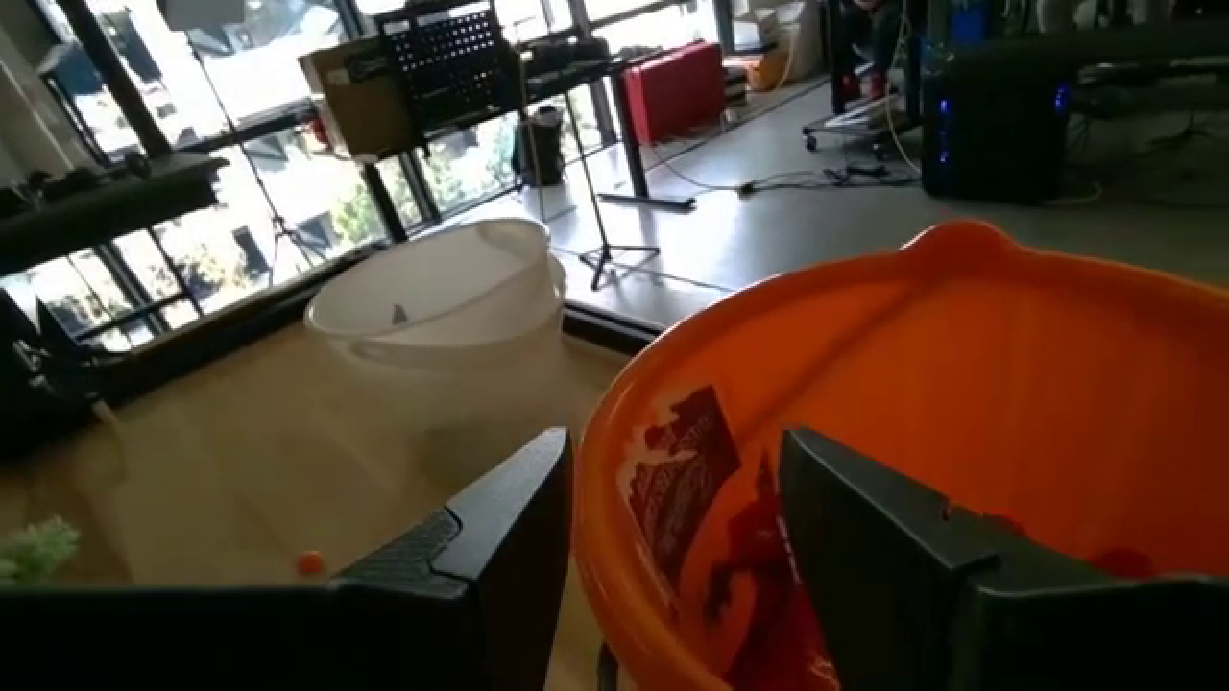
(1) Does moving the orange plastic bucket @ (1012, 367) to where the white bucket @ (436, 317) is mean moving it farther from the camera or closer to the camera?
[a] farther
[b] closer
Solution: [a] farther
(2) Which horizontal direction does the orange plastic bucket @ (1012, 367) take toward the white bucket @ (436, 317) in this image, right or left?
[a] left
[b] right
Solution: [a] left
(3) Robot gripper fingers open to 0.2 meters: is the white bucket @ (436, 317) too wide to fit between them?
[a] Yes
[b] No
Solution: [b] No
